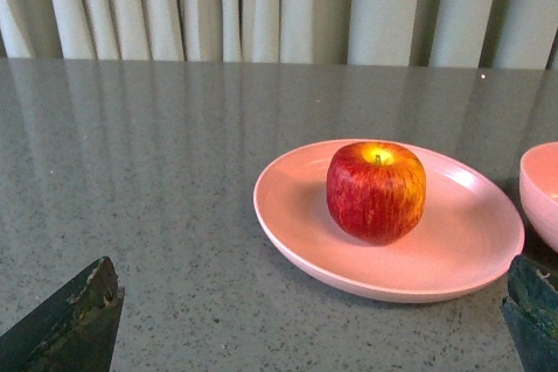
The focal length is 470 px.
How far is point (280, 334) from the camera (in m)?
0.271
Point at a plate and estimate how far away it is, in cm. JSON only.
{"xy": [466, 239], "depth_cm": 34.3}
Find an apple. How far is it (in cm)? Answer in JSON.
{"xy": [375, 184], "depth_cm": 30.2}
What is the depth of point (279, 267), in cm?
32.1
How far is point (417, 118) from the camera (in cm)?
55.8
